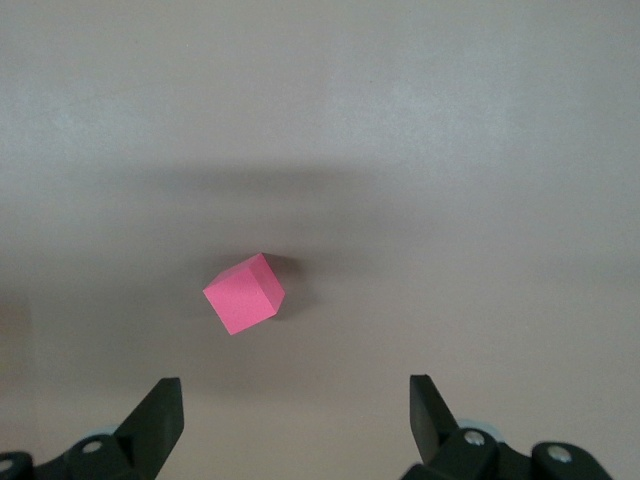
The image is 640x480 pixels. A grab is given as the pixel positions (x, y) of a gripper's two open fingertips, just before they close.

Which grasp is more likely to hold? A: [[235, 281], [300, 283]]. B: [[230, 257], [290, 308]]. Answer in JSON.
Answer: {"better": "B", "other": "finger_hits_object"}

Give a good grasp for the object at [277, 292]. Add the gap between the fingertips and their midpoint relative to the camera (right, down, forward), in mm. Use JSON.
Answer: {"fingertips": [[210, 279], [283, 306]], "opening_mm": 90, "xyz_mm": [-87, 59, 447]}

